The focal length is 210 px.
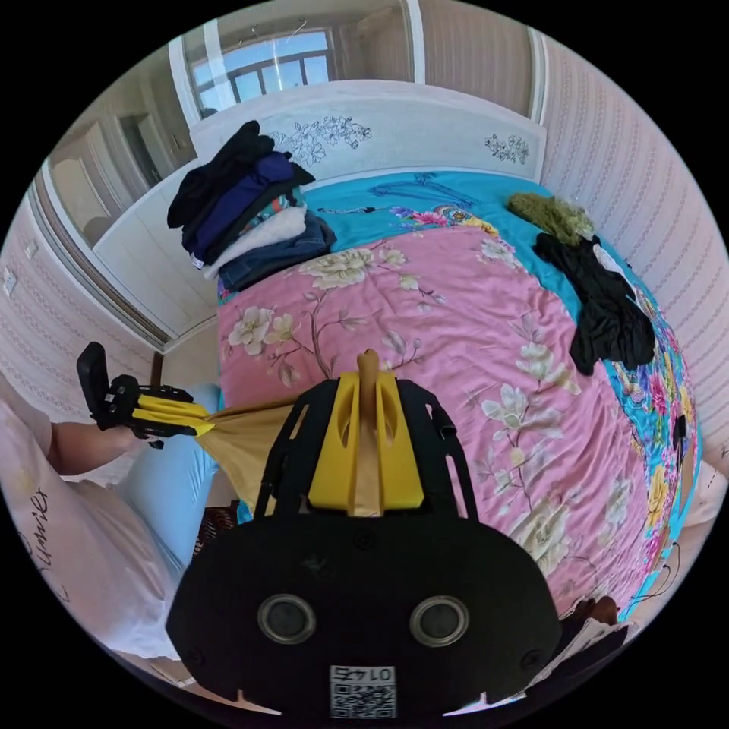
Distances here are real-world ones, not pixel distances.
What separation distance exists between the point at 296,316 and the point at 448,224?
20.96 inches

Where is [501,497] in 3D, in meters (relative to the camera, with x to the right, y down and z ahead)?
(0.215, 0.196, 0.263)

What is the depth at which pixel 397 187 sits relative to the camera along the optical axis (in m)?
0.65

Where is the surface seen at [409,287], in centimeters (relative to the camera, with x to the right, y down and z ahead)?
(9.2, -18.0, 41.9)

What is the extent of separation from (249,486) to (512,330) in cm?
55.3

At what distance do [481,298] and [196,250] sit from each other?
62.8cm

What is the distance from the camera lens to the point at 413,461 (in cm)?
7.0

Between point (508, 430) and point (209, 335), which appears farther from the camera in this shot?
point (209, 335)

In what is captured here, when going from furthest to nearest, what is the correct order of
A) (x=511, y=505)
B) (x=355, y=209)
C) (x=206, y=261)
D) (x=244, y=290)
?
1. (x=355, y=209)
2. (x=244, y=290)
3. (x=206, y=261)
4. (x=511, y=505)

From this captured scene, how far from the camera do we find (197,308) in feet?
3.42

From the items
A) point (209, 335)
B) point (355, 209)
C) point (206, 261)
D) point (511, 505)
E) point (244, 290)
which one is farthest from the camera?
point (209, 335)

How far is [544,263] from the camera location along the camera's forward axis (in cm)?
44.6

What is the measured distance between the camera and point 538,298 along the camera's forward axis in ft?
1.26

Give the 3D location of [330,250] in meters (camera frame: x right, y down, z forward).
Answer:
(-0.092, -0.324, 0.504)

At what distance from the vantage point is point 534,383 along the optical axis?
319 mm

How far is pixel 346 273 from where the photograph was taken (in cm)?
45.0

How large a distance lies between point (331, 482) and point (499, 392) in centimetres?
35.4

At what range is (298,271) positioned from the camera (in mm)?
460

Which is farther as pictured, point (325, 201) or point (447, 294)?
point (325, 201)

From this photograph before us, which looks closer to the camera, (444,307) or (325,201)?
(444,307)

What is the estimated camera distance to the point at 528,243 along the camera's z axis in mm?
488

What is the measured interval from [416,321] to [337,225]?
0.43 meters

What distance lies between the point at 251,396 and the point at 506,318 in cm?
51.7
